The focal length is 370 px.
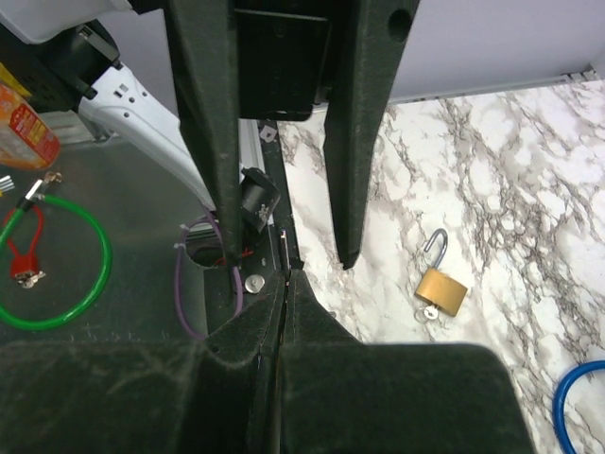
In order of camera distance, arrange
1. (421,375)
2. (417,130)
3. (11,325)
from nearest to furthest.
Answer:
(421,375), (11,325), (417,130)

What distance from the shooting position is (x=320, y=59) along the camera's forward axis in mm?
151

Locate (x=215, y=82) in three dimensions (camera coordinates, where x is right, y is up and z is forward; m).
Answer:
(-0.027, 0.044, 0.111)

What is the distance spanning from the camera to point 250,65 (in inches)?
5.91

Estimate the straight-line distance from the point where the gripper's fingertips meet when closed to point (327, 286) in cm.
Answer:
44.1

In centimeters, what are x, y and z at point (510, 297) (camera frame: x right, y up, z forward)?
(32.1, -10.7, 57.4)

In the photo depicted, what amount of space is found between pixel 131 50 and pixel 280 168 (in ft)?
1.015

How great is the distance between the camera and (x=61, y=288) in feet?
1.890

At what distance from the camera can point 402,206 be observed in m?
0.644

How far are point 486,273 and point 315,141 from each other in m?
0.378

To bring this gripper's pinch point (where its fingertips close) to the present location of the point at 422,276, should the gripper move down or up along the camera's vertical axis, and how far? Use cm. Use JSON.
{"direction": "down", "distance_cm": 5.6}

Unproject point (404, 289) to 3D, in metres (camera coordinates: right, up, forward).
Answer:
(0.155, -0.095, 0.579)

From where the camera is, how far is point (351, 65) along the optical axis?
4.77 inches

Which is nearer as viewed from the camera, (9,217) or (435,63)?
(9,217)

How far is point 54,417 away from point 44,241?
71.2 cm

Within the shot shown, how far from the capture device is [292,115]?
0.173 m

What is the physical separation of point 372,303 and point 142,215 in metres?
0.412

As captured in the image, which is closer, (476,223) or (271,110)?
(271,110)

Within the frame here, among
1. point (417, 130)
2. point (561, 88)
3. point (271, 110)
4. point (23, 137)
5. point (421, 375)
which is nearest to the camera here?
point (421, 375)

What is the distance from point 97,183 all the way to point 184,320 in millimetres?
311

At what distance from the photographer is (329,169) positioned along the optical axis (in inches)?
5.80

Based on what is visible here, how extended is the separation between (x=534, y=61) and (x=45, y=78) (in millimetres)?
882

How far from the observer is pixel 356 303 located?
22.45 inches

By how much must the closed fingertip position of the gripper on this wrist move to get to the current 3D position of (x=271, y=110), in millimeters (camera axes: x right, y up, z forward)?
(-9, 74, 20)

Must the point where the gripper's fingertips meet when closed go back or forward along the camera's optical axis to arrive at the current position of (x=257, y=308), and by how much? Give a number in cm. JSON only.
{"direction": "back", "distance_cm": 4.9}

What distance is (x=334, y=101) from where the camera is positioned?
0.464 ft

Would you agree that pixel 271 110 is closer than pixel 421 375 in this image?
No
